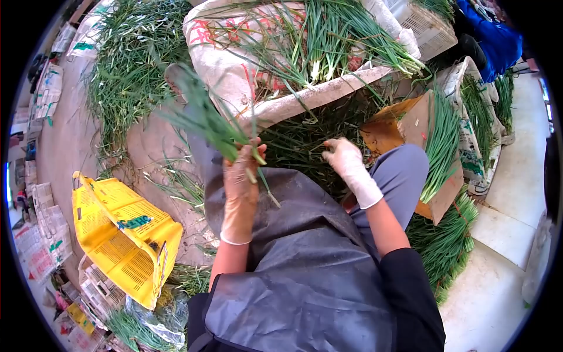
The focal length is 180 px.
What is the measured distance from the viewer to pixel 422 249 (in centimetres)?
69.9

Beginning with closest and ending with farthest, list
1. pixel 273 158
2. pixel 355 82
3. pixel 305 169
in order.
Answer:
pixel 355 82 < pixel 273 158 < pixel 305 169

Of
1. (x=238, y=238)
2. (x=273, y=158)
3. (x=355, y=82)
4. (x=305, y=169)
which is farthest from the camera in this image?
(x=305, y=169)

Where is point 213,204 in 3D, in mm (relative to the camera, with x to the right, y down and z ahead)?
(-179, 67, 431)

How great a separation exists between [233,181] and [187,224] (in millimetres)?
713

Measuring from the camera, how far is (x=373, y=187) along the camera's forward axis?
0.345 m

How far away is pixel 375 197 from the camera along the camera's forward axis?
0.341 m

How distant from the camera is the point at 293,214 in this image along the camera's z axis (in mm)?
402

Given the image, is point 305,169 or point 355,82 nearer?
point 355,82

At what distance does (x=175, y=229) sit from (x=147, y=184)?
31.8cm

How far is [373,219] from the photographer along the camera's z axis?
36.3 centimetres

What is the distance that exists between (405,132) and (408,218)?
27.9cm

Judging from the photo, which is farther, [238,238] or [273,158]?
[273,158]

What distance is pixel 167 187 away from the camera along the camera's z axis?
79.4cm

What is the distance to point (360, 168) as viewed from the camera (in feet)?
1.194

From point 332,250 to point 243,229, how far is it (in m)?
0.176

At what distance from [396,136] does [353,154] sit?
310 millimetres

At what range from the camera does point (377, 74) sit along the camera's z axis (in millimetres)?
400

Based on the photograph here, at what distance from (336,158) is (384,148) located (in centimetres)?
42.4

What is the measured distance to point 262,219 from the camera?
0.447 metres

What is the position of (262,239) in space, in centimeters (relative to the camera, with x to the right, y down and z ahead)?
(-5.0, 14.3, 40.1)

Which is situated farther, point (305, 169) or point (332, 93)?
point (305, 169)

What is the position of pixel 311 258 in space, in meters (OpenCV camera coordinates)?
(0.051, 0.147, 0.303)
